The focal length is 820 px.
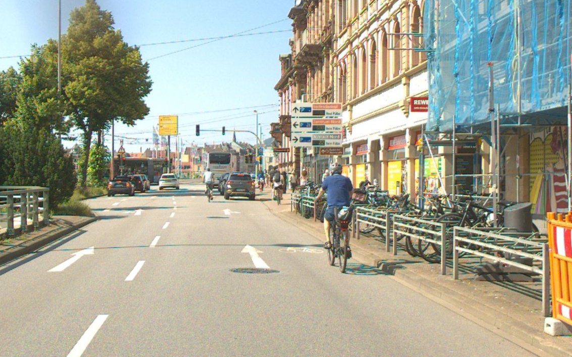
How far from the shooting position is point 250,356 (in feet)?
23.4

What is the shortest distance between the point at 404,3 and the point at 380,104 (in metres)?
5.68

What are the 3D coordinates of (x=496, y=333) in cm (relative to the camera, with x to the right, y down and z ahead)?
(214, 151, 852)

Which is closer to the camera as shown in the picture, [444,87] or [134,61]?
[444,87]

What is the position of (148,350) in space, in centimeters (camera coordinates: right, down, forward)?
(-126, 149, 738)

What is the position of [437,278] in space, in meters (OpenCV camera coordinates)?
(2.19, 1.39, 12.07)

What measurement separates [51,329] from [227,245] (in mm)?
9529

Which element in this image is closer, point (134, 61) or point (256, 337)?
point (256, 337)

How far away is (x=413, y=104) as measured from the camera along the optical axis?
2896 cm

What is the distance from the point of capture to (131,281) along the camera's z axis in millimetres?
12201

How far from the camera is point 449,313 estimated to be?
964cm

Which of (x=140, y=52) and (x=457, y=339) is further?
(x=140, y=52)

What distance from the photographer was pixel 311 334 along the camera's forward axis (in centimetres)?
815

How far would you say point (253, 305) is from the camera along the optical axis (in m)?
9.96

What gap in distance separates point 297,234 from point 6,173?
1330 centimetres

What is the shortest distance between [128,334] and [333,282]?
4.83 metres

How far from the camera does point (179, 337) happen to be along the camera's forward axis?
8.02m

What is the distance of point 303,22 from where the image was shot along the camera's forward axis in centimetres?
6641

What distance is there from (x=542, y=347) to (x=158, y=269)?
743cm

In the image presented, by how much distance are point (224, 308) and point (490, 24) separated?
1088 cm

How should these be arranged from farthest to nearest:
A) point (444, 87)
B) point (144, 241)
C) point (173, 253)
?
1. point (444, 87)
2. point (144, 241)
3. point (173, 253)

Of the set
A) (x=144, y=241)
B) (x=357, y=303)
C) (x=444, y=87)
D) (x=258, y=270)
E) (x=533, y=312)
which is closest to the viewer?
(x=533, y=312)

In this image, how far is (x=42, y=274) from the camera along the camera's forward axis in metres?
13.7
